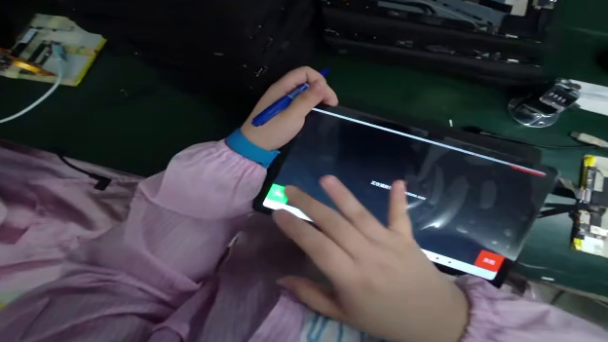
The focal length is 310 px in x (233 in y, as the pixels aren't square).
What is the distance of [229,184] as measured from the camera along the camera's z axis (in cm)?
29.2

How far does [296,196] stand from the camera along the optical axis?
0.243m

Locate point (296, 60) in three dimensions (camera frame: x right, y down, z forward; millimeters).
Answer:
(-10, -162, 329)

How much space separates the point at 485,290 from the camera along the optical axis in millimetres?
240

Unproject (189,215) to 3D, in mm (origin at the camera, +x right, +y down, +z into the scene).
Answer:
(-101, 49, 299)

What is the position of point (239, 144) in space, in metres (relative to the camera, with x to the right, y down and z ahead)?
(-0.061, -0.035, 0.299)

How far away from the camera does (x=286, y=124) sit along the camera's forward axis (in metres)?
0.278

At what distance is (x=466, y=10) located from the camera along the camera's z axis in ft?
0.929

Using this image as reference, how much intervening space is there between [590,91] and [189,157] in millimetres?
433

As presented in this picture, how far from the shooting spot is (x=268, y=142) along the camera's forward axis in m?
0.291

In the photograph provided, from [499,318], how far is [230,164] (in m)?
0.248

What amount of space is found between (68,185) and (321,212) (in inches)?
21.84

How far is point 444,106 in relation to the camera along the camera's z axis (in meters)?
0.348

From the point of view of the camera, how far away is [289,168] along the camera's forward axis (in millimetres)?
314

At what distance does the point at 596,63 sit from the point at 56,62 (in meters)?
0.690

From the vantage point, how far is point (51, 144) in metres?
0.462
